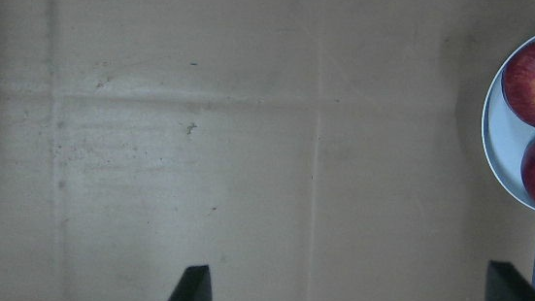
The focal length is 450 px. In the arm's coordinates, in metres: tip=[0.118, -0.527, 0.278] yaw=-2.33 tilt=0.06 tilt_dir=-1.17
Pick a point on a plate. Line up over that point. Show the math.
Plate: pixel (506, 135)
Spot straight below the gripper: (321, 158)
Error right in the picture ≈ 0.177 m
Error up in the picture ≈ 0.019 m
Picture right, in the arm's axes = (cos(yaw), sin(yaw)) = (cos(-2.33), sin(-2.33)) = (-0.688, -0.725)
Picture up, in the arm's axes = (-sin(yaw), cos(yaw)) = (0.725, -0.688)
Move = error right × picture right + error up × picture up = 0.177 × (-0.688, -0.725) + 0.019 × (0.725, -0.688) = (-0.108, -0.141) m
New position = tip + move = (0.118, -0.527) + (-0.108, -0.141) = (0.010, -0.668) m
Distance to move = √((-0.108)² + (-0.141)²) = 0.178 m
Already lined up (within 0.02 m)? 0.178 ≥ 0.02, so no
